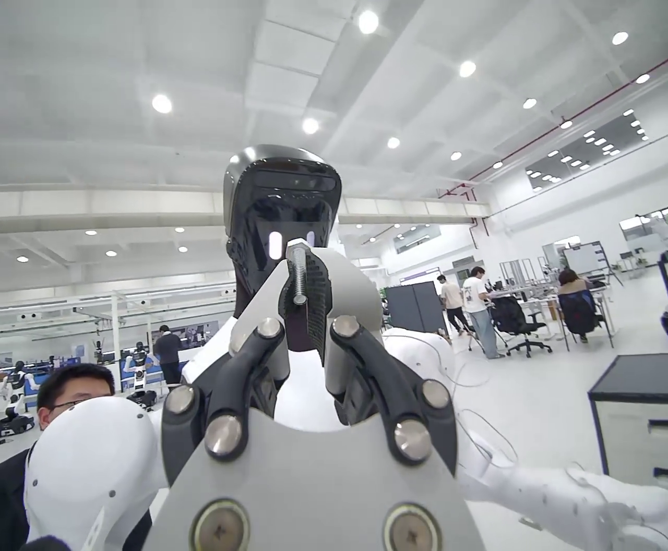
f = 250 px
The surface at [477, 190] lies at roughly 7232 millimetres from the camera.
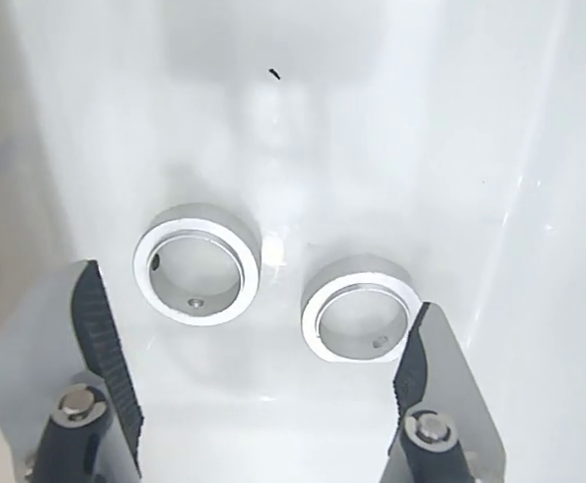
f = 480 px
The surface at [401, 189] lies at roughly 183 millimetres from the camera.
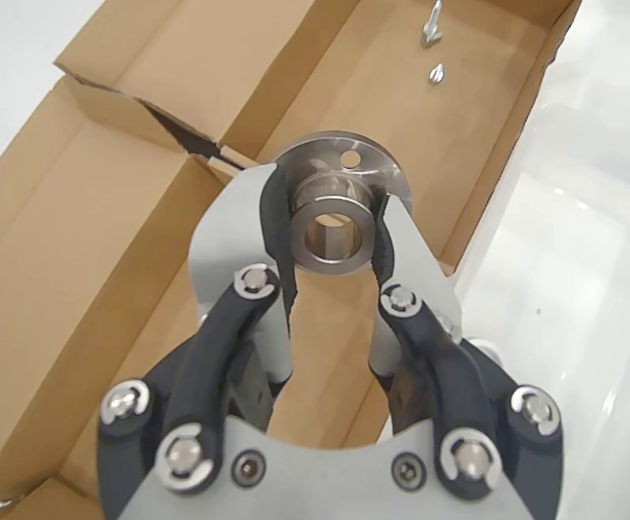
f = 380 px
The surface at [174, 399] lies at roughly 75 millimetres from the camera.
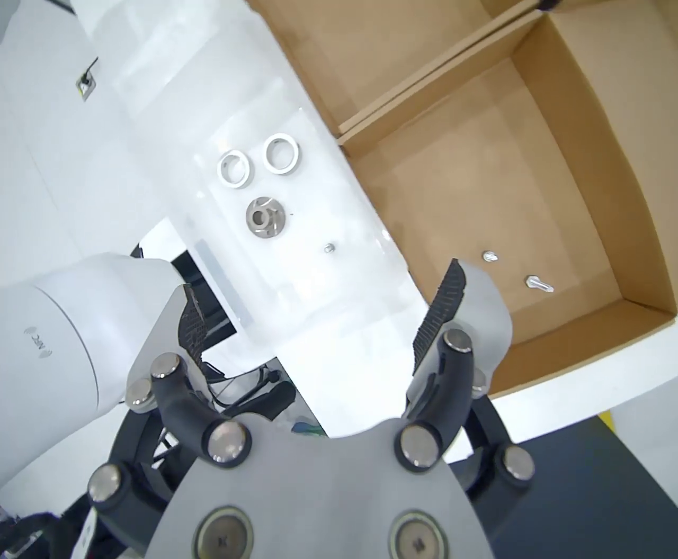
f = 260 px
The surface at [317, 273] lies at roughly 357 millimetres from the camera.
